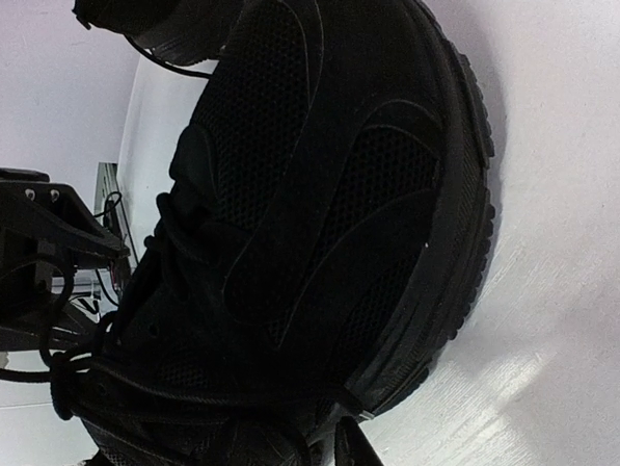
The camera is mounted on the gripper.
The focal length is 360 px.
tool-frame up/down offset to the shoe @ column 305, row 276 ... up by 44 mm
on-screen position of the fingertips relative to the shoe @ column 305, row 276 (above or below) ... below
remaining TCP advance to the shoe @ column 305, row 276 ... 12 mm
